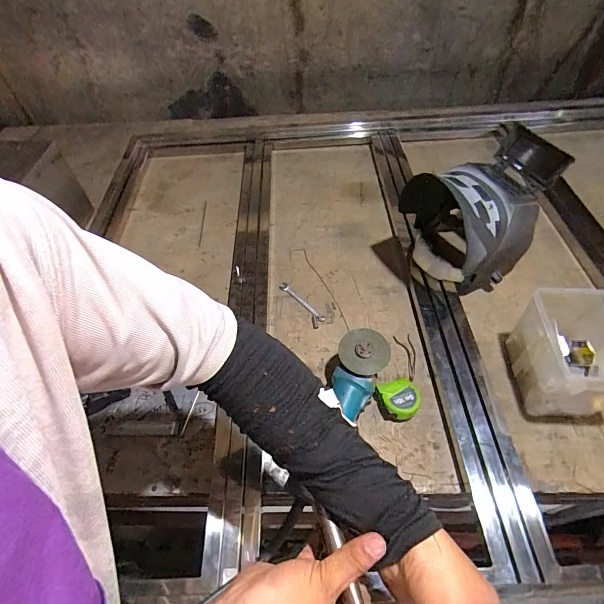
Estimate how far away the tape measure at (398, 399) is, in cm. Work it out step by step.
Edges: (377, 398), (421, 398)
Actual span across the line of sight ≈ 7.7 cm
Apparent span = 421 - 377 = 44 px
Focal length ≈ 370 px
Depth = focal length × actual span / apparent span = 370 × 7.7 / 44 = 64.8 cm
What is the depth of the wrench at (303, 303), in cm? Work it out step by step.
Edges: (280, 283), (324, 322)
Actual span across the line of sight ≈ 12.7 cm
Apparent span = √((324 - 280)² + (322 - 283)²) = 59 px
Depth = focal length × actual span / apparent span = 370 × 12.7 / 59 = 79.6 cm
